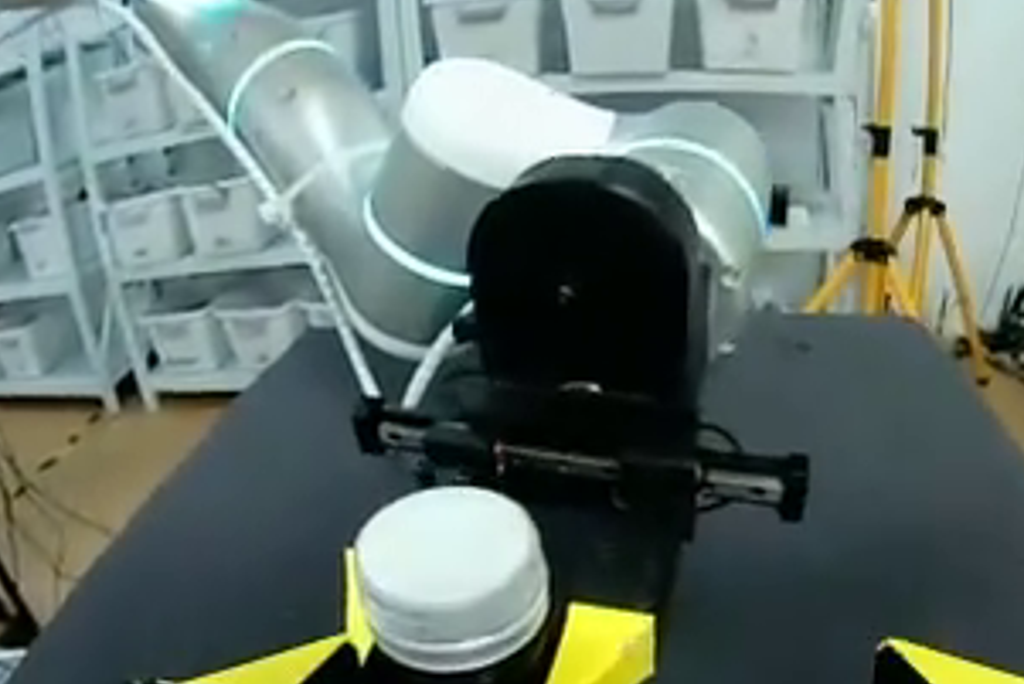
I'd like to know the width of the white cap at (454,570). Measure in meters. That'd be about 0.038 meters.
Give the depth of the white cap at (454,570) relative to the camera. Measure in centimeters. It's 13.4 centimeters away.
